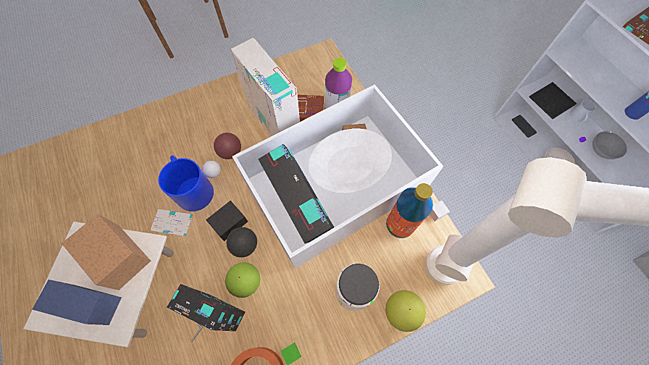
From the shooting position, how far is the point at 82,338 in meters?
0.64

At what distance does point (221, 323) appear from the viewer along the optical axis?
600 millimetres

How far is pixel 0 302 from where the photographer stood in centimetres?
74.2

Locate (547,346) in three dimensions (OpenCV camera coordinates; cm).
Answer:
(101.2, 74.6, 156.9)

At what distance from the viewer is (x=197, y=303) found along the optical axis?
58.0 centimetres

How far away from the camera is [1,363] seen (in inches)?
59.98

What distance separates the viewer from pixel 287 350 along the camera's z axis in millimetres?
681

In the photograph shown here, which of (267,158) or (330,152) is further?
(330,152)

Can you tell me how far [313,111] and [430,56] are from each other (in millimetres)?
1661

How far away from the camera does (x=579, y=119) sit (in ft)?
5.62

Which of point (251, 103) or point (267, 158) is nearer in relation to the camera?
point (267, 158)

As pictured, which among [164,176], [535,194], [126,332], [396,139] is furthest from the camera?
[396,139]

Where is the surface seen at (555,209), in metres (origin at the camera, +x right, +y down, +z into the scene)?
(0.243, 0.029, 0.363)

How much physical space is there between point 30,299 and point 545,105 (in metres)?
2.15

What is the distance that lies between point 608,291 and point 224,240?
1.87m

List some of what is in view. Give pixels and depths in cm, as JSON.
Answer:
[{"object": "box", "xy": [227, 220], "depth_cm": 77.8}, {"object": "plate", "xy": [350, 160], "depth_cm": 78.8}, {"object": "mug", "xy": [183, 181], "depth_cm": 85.1}]

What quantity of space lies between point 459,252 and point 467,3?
244.7cm

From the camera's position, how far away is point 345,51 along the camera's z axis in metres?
2.28
